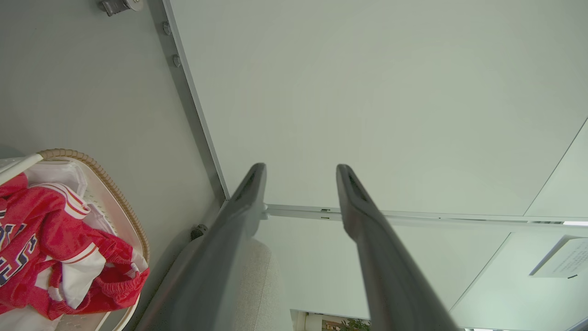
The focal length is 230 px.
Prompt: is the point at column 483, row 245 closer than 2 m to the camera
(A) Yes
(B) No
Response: A

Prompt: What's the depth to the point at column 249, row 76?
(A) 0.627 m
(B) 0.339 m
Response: A

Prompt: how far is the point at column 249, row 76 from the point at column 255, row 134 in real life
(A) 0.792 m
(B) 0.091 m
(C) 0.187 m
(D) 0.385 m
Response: C

